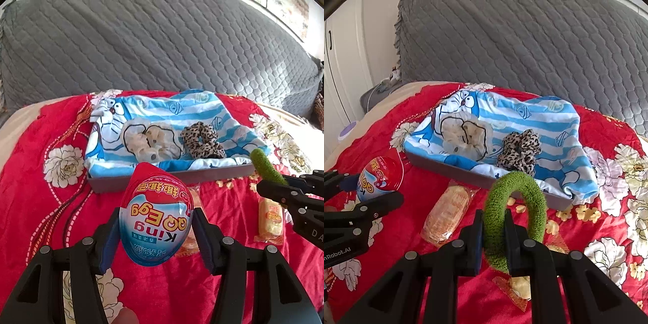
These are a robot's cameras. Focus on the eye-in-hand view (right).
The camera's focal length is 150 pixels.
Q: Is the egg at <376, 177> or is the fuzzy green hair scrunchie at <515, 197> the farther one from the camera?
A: the fuzzy green hair scrunchie
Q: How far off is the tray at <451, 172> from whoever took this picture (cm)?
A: 24.1 centimetres
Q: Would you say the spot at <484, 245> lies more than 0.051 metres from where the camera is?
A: yes
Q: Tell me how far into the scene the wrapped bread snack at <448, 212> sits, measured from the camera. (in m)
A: 0.192 metres
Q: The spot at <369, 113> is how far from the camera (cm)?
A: 47.2 centimetres
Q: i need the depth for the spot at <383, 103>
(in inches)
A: 20.2 inches
